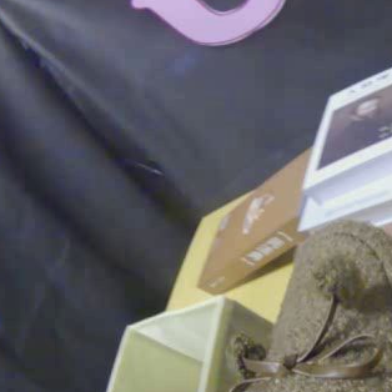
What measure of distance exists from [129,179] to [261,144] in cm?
36.7

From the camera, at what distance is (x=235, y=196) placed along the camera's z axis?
1.12 m

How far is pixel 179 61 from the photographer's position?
943mm

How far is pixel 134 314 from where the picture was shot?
38.25 inches

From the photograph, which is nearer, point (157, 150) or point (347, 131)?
point (347, 131)

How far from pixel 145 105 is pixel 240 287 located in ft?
2.06

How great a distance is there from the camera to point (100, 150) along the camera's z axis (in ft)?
3.58

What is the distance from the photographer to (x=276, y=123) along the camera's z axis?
36.99 inches

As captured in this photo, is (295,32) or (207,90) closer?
(295,32)

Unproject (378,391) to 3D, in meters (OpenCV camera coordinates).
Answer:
(0.054, 0.072, 0.107)

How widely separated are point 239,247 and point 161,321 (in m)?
0.23

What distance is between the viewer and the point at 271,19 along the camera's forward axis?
0.79 m

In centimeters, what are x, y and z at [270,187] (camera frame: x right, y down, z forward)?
(12.2, -1.3, 66.8)

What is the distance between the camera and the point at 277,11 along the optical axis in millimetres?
772

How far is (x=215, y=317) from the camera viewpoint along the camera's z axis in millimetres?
312

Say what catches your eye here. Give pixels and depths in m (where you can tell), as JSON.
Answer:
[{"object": "brown book", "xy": [256, 235], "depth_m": 0.572}, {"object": "brown fuzzy shoe", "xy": [357, 353]}]

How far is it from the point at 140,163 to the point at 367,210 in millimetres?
820

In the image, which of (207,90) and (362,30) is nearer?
(362,30)
